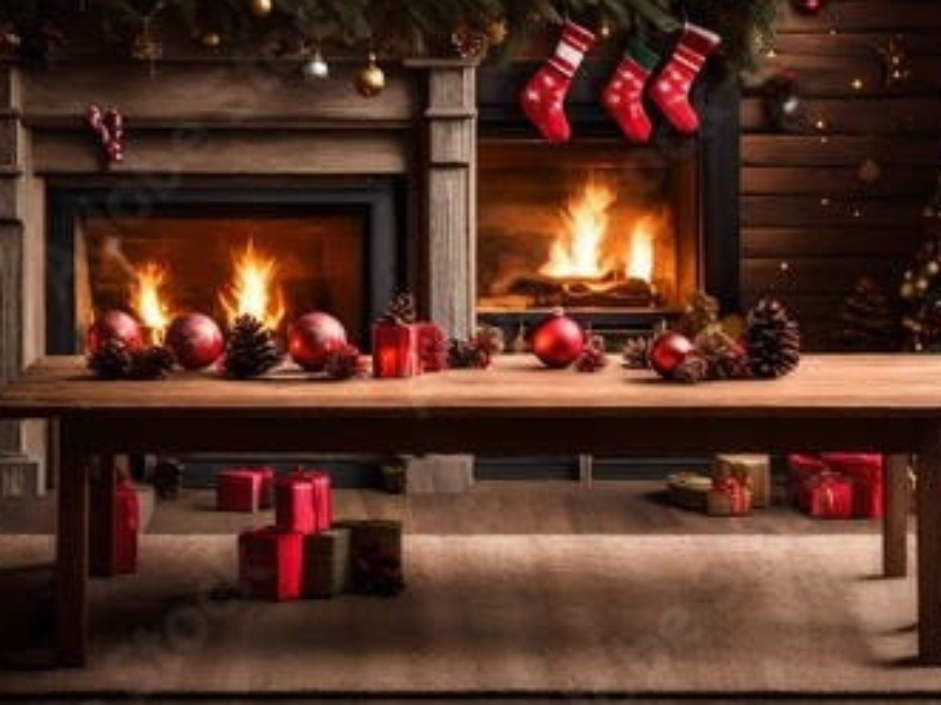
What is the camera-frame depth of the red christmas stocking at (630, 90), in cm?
702.7
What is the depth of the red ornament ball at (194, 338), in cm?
517.6
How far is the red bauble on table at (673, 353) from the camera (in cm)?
496.9
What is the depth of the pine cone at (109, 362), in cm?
503.9
